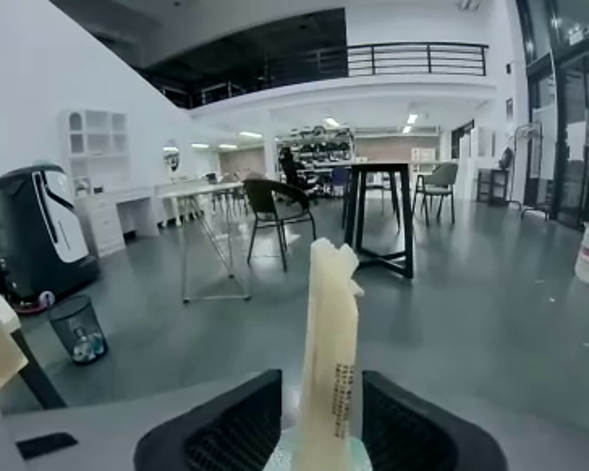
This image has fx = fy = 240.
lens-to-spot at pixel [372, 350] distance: 3.0 feet.
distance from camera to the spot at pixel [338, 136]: 18.3 feet.
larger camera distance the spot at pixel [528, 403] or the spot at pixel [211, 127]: The spot at pixel [211, 127].
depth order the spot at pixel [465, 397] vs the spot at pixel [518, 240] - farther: The spot at pixel [518, 240].
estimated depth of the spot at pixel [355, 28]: 15.8 feet.
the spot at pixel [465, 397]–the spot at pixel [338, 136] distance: 19.0 feet.
